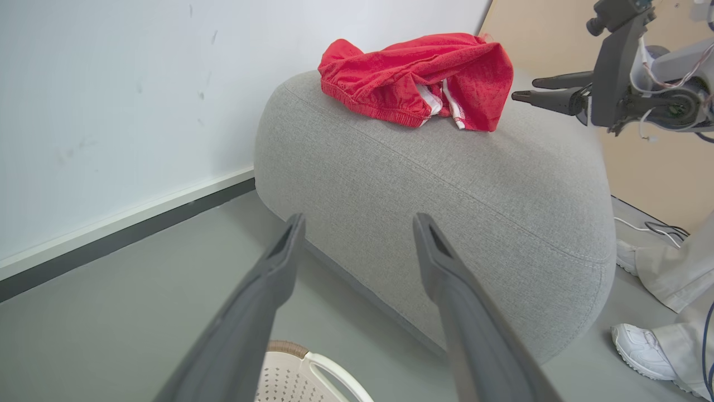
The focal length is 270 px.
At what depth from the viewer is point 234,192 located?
23.65 inches

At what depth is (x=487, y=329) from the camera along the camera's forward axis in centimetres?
6.8

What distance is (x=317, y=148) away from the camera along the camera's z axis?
0.37 metres

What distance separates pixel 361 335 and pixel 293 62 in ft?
1.83

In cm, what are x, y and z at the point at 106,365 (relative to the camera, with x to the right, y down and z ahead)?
(-34.5, 20.7, 33.9)

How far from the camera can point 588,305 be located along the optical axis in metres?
0.28

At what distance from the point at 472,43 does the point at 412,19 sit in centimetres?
55.4

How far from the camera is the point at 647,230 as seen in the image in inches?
42.96

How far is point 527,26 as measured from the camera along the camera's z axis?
3.795 ft

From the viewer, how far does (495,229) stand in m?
0.30

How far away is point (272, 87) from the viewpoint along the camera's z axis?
545 mm

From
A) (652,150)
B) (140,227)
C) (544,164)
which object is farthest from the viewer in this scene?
(652,150)

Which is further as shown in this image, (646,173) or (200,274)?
(646,173)

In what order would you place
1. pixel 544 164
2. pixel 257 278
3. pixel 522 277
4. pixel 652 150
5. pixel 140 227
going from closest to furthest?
pixel 257 278, pixel 522 277, pixel 544 164, pixel 140 227, pixel 652 150

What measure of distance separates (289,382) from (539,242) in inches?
12.96

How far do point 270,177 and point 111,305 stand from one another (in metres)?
0.32

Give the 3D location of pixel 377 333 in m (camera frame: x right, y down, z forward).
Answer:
(0.033, 0.218, 0.484)

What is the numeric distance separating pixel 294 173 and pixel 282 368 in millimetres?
261

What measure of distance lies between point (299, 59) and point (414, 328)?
0.57 m

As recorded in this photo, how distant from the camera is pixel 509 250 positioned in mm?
292

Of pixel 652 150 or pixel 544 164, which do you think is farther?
pixel 652 150

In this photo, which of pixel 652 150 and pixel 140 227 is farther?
pixel 652 150

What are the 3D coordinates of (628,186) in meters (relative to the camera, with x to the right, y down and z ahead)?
(1.267, -0.127, 1.212)
